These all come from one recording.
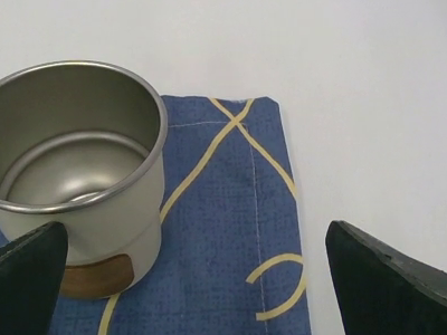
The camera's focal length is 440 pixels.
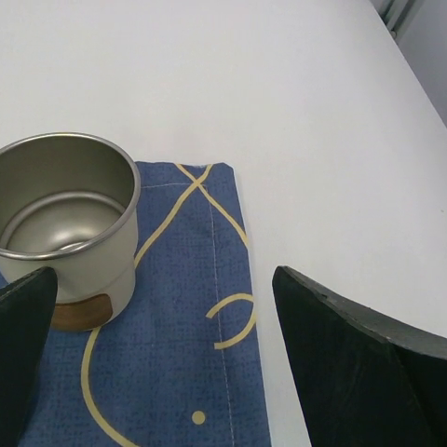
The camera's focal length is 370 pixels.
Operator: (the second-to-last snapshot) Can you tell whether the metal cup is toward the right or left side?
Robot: left
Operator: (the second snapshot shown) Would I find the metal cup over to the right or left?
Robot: left
